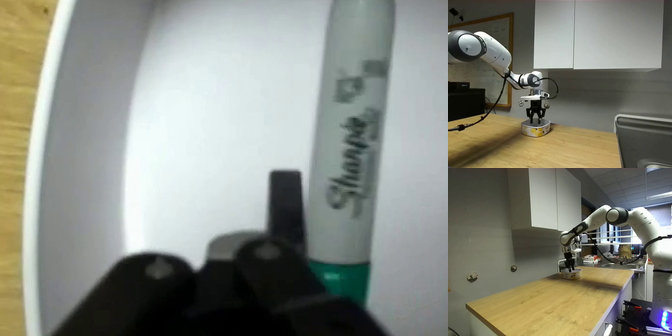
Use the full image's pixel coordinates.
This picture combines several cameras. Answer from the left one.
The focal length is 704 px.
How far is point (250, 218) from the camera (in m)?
0.222
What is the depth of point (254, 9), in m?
0.212
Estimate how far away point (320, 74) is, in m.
0.213
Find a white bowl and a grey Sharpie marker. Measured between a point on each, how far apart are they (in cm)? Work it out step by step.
White bowl: pixel (84, 90), depth: about 19.4 cm
Grey Sharpie marker: pixel (353, 111), depth: about 20.2 cm
Offset in the image plane: about 7.5 cm
Depth offset = 20.2 - 19.4 = 0.8 cm
Total distance = sqrt(offset in the image plane^2 + depth offset^2) = sqrt(7.5^2 + 0.8^2) = 7.5 cm
